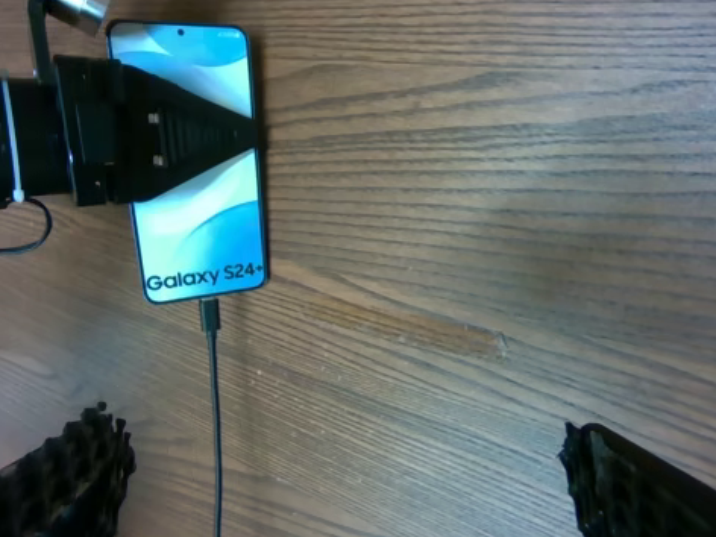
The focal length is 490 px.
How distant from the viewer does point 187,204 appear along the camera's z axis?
28.8cm

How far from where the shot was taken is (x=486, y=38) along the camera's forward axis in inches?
9.49

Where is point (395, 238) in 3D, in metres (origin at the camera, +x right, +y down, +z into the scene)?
(0.021, -0.017, 0.281)

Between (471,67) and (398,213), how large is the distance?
0.275ft

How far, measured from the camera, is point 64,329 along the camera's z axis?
1.466ft

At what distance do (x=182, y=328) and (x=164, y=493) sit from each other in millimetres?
158

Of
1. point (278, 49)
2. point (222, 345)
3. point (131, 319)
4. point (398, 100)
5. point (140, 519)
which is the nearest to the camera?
point (398, 100)

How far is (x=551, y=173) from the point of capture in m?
0.238

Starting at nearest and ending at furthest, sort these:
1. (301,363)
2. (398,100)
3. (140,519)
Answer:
1. (398,100)
2. (301,363)
3. (140,519)

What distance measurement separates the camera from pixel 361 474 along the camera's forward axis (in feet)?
1.051

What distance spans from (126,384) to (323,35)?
324 mm

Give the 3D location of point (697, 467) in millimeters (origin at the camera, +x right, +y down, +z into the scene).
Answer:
(160, 94, 230)

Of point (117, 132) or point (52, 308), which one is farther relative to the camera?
point (52, 308)

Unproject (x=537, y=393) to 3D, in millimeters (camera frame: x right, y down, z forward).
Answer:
(95, 66, 259)

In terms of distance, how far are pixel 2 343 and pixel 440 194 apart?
1.615 feet

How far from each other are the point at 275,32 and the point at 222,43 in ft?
0.116

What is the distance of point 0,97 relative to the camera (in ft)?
0.718

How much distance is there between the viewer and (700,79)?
205mm

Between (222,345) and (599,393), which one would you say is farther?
(222,345)

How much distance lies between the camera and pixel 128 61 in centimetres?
25.5

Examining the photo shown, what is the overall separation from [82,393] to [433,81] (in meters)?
0.412

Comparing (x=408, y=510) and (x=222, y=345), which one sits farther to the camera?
(x=222, y=345)

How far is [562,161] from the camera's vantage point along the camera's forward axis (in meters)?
0.235
